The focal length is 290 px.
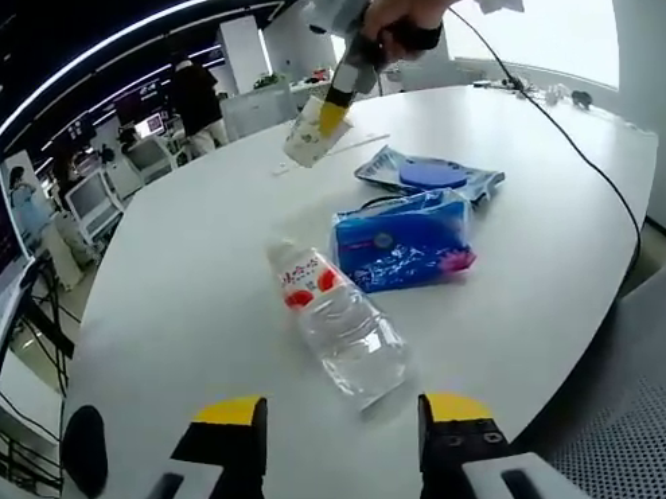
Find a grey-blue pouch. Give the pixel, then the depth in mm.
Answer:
[428,175], 408 mm

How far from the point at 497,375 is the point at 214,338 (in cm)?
25.5

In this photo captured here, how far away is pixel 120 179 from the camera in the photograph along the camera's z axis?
156.32 inches

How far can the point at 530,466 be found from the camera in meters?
0.044

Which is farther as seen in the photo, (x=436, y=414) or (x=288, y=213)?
(x=288, y=213)

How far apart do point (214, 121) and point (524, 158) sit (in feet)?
8.839

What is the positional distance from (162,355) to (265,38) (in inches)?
274.16

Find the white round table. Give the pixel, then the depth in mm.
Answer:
[199, 262], 373 mm

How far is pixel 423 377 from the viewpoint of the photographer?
18.3cm

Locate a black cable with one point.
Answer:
[581, 155]

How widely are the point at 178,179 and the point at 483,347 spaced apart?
0.950m

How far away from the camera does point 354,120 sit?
0.843 metres

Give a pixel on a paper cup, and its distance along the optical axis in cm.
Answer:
[311,139], 33.6 cm

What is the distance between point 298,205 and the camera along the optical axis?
43.7cm

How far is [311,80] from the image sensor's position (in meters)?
3.561

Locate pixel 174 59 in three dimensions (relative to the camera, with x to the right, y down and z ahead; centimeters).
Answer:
(-165.0, -200.9, 211.3)

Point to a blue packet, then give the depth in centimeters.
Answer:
(404, 240), 26.9 centimeters

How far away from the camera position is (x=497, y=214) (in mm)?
315

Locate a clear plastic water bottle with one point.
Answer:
(341, 323)

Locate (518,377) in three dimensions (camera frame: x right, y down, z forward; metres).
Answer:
(0.135, 0.090, 0.158)

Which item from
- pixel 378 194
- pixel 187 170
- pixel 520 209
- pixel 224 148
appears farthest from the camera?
pixel 224 148

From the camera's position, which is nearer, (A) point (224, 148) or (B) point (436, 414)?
(B) point (436, 414)

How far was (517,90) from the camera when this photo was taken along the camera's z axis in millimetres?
1165
